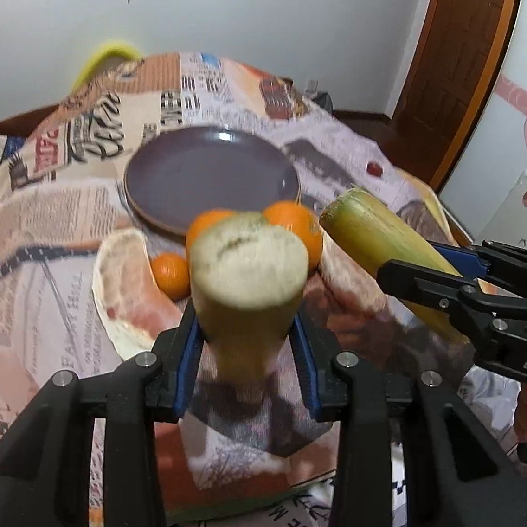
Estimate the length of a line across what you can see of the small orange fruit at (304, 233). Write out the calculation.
Actual size: about 5.5 cm
Edge pixels: (278, 202), (321, 253)
Size in the image = sqrt((321 - 278)^2 + (253 - 202)^2) = 67 px
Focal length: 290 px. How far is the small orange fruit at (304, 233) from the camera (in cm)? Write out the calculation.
Distance from the camera = focal length * actual size / size in the image = 290 * 5.5 / 67 = 23.8 cm
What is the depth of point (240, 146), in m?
0.355
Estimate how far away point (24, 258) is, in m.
0.197
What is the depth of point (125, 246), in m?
0.210
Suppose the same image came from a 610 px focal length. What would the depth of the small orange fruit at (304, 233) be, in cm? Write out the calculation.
Distance from the camera = focal length * actual size / size in the image = 610 * 5.5 / 67 = 50.1 cm
